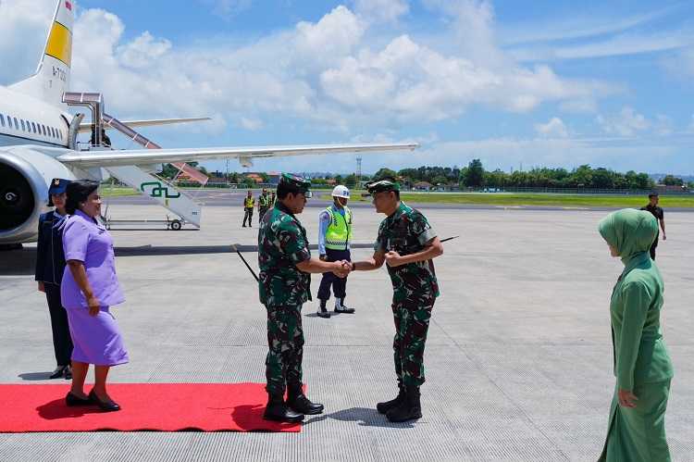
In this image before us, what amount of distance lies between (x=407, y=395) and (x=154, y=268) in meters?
9.86

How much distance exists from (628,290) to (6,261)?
48.4ft

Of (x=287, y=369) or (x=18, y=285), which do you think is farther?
(x=18, y=285)

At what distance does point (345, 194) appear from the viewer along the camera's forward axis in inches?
355

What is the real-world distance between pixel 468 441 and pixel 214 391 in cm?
235

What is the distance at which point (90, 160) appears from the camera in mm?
16188

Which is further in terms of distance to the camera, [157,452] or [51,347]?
[51,347]

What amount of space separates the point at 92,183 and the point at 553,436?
13.9 feet

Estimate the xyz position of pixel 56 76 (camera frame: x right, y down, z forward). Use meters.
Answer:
(-9.53, -5.08, 21.27)

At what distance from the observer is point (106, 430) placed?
491 cm

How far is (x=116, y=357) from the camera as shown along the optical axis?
5242 mm

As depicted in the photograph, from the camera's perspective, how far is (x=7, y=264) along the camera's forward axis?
14305mm

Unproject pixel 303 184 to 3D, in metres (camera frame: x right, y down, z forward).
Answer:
(-0.34, -0.37, 5.18)

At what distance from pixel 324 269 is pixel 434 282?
3.10 feet

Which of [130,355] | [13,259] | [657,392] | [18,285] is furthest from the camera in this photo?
[13,259]

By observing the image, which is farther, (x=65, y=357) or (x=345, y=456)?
(x=65, y=357)

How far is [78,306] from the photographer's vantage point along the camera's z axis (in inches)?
202

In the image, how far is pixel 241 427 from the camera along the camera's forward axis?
502 cm

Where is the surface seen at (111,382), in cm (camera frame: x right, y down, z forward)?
(-220, 142, 604)

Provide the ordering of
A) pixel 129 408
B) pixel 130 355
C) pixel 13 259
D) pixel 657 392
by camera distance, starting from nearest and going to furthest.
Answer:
pixel 657 392, pixel 129 408, pixel 130 355, pixel 13 259

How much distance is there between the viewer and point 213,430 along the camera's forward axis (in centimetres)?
492

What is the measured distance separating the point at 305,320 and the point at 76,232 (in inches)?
171

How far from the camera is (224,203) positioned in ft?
173
